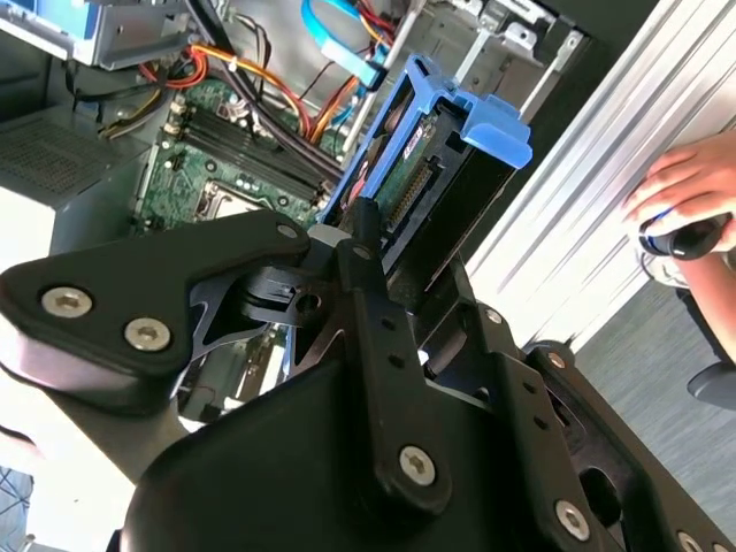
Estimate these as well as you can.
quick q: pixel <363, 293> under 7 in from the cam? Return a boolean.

True

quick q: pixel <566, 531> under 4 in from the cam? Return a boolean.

True

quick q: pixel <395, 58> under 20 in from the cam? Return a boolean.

True

